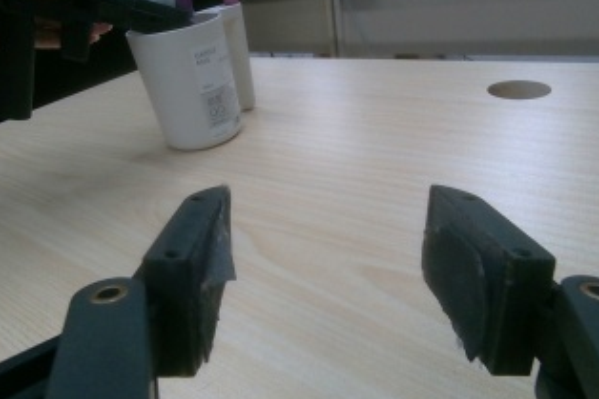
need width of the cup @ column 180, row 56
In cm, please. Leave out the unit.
6.7

